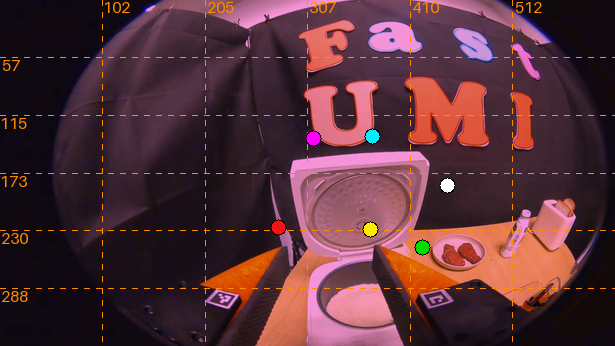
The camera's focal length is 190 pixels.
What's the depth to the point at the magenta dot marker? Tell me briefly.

904 millimetres or so.

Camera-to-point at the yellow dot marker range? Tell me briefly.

343 millimetres from the camera.

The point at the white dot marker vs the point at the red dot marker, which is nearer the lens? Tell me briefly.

Should be the point at the white dot marker.

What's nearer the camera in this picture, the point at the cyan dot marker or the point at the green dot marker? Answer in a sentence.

That would be the point at the green dot marker.

